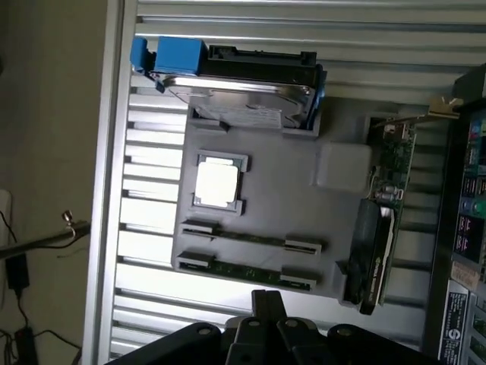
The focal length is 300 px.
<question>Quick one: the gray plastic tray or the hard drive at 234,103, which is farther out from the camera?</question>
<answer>gray plastic tray</answer>
